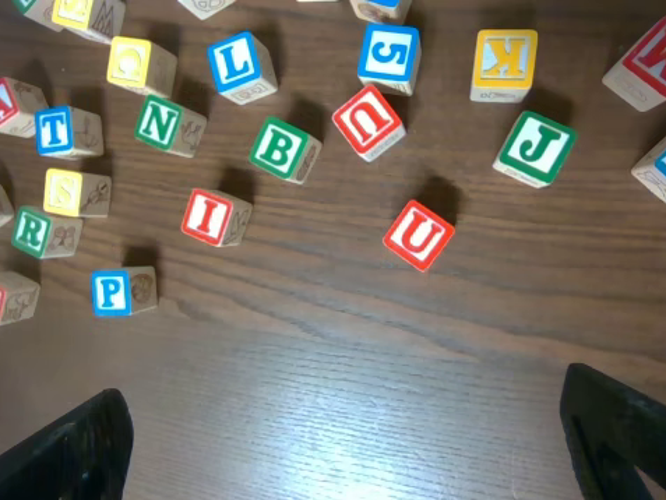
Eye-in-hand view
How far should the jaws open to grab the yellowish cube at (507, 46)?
30 millimeters

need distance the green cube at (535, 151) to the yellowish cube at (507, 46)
57 millimeters

